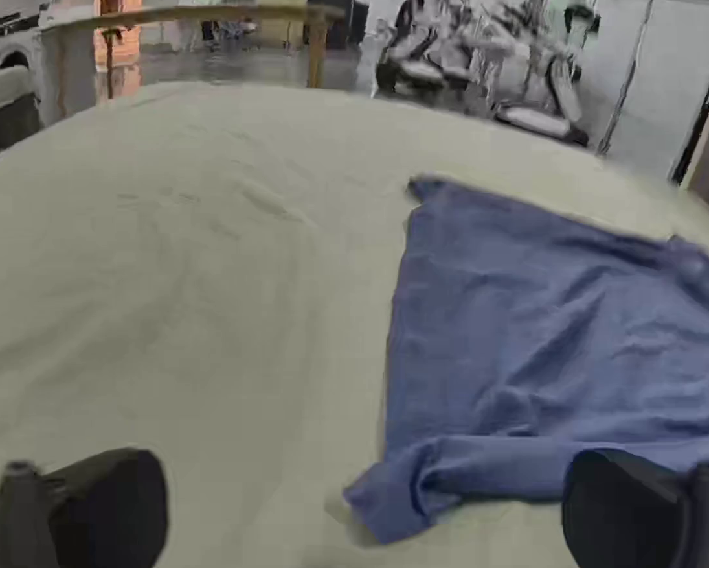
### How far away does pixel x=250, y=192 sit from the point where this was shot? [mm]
~410mm.

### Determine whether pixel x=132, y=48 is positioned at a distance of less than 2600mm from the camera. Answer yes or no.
No.

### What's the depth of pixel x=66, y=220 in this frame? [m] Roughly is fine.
~0.32m.

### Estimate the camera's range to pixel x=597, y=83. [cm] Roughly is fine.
~287cm.

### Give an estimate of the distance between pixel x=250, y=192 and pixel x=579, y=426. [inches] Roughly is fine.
~16in.

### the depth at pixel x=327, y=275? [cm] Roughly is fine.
~31cm.

